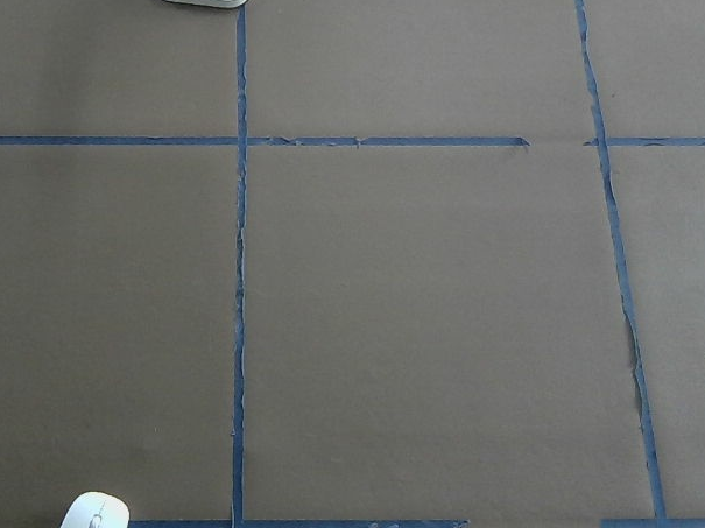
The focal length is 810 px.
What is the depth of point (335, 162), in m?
0.890
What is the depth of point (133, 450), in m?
0.783
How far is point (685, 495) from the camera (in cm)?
76.7
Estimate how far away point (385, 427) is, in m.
0.790
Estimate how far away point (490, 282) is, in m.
0.847
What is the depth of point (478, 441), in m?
0.789
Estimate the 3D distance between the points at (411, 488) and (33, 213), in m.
0.474
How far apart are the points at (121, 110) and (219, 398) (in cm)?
34.0
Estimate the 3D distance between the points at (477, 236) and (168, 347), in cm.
34.3
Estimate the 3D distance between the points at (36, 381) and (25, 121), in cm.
29.1
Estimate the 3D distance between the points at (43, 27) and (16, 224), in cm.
24.3
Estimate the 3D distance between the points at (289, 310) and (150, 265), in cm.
15.2
